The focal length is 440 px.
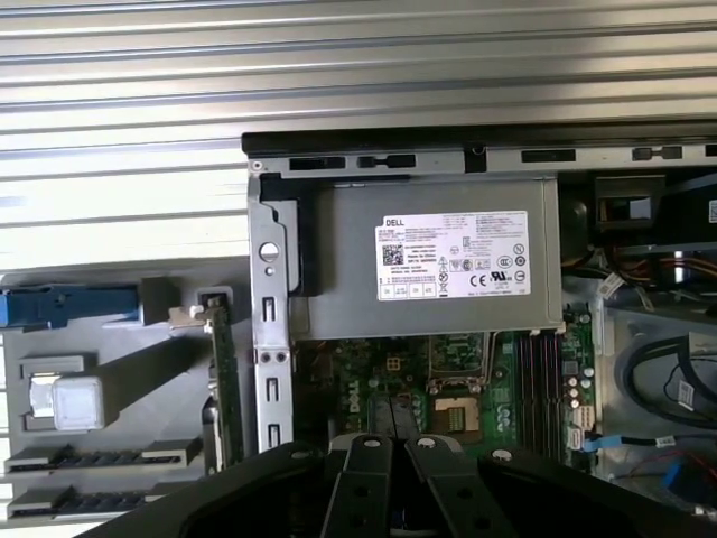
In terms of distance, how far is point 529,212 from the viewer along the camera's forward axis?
224 millimetres

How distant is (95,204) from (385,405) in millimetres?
342

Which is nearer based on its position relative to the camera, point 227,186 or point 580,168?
point 580,168

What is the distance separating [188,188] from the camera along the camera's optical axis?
0.378 metres

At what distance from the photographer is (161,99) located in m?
0.378

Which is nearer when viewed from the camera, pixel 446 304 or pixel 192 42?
pixel 446 304

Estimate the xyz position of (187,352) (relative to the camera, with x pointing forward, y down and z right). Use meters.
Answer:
(0.372, 0.066, -0.145)

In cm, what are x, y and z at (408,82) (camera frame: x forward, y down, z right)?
(37.9, -16.5, 4.2)

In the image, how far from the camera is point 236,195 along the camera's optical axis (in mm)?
379

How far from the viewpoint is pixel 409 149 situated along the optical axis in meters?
0.212

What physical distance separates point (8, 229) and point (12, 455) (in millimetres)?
193

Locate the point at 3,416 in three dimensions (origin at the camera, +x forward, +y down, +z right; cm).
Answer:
(37.7, 12.2, -30.6)

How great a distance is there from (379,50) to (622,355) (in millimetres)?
336

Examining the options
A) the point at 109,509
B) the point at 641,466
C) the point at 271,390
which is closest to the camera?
the point at 271,390

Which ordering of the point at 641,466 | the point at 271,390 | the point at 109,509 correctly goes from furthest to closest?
the point at 641,466
the point at 109,509
the point at 271,390

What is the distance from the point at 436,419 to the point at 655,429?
197 mm

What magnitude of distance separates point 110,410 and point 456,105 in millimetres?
341

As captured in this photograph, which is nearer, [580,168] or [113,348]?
[580,168]

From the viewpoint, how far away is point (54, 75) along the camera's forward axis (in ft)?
1.237

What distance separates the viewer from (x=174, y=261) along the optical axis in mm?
378

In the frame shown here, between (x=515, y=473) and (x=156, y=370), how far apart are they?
28.4cm

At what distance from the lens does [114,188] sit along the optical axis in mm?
378

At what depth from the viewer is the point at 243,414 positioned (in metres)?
0.374
